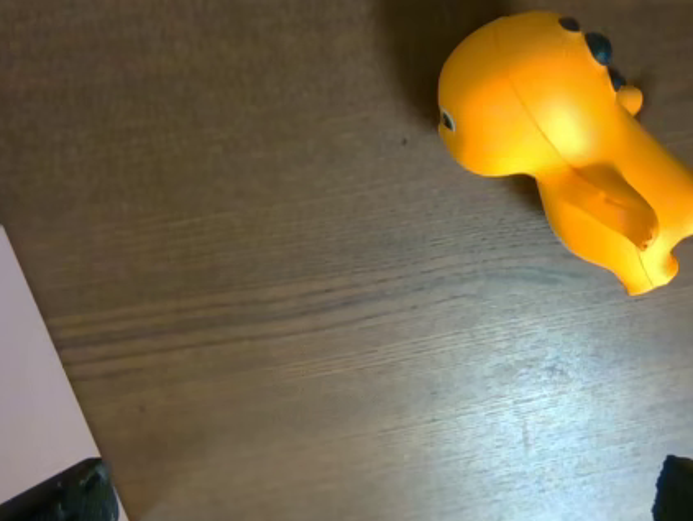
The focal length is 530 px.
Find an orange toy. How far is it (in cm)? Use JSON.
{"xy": [539, 107], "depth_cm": 19.9}
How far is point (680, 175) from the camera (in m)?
0.221
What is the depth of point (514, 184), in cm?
27.5
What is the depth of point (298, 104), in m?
0.245
